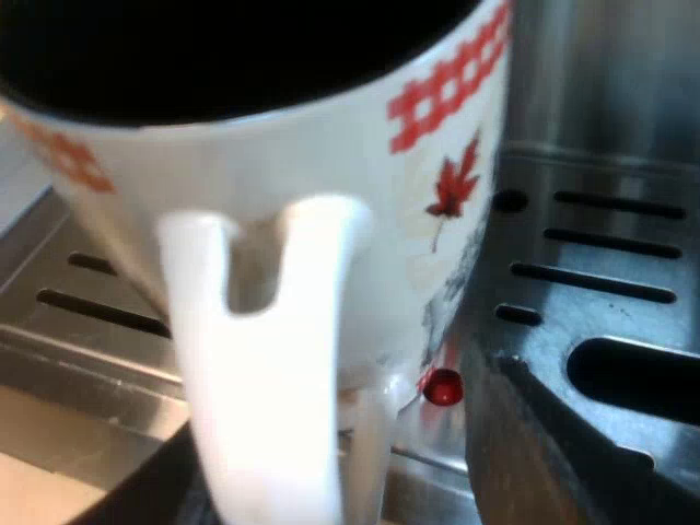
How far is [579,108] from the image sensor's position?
209 mm

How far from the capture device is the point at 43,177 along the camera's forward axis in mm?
267

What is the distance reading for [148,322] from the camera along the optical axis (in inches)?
8.06

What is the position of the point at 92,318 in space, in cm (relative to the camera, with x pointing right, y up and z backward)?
(-8.2, -1.4, -20.6)

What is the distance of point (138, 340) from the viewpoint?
0.198m

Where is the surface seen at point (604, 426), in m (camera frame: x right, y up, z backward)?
(0.059, -0.037, -0.163)

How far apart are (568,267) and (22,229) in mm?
189

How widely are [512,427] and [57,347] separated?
0.145 m

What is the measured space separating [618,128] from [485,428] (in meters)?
0.125

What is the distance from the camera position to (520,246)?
0.203 metres

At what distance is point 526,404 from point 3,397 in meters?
0.155

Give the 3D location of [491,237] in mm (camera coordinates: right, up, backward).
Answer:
(41, 11, -207)

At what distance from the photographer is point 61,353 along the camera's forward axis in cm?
19.8

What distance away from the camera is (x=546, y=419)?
108 mm

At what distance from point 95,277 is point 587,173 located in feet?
0.532

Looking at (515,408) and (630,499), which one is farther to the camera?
(515,408)

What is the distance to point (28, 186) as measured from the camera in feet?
0.865

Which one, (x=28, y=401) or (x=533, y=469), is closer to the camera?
(x=533, y=469)

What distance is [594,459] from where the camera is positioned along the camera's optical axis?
0.096 meters

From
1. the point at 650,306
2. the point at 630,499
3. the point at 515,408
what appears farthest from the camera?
the point at 650,306

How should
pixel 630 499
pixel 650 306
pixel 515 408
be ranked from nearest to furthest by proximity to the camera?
pixel 630 499, pixel 515 408, pixel 650 306

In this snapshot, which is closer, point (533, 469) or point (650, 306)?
point (533, 469)
